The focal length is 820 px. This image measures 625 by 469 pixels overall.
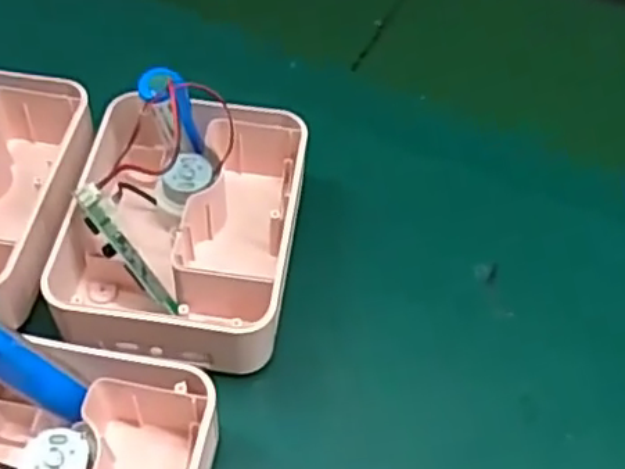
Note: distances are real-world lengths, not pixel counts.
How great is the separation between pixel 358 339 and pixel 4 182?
0.19m

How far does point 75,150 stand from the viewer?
1.289 feet

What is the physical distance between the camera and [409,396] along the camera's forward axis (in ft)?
1.21

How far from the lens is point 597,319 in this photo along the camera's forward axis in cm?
39.6

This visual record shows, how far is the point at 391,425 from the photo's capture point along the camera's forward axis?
1.184ft

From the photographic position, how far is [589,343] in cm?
38.7

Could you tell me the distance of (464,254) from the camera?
1.352 feet

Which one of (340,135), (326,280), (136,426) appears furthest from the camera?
(340,135)

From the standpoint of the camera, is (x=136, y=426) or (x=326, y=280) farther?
(x=326, y=280)

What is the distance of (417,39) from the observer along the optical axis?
0.53 m

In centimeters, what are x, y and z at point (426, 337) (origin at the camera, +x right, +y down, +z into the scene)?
(5.3, 4.8, 38.1)

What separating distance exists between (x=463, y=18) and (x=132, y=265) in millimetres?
307

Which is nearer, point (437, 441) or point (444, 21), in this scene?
point (437, 441)

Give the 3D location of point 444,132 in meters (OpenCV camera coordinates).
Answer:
(0.075, -0.058, 0.467)

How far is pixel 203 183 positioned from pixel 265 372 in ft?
0.30

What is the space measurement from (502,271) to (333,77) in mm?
163

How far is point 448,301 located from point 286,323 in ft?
0.26

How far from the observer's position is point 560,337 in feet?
1.28

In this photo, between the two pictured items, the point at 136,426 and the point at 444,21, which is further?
the point at 444,21

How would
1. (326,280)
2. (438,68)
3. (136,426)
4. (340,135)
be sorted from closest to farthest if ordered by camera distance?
(136,426)
(326,280)
(340,135)
(438,68)

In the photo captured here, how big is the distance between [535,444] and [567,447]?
0.045 feet

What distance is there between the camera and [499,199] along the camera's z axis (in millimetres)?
441

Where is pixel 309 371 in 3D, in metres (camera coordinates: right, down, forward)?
(-0.001, 0.062, 0.371)
